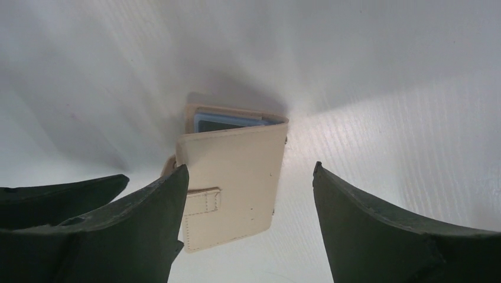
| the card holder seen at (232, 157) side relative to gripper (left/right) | left |
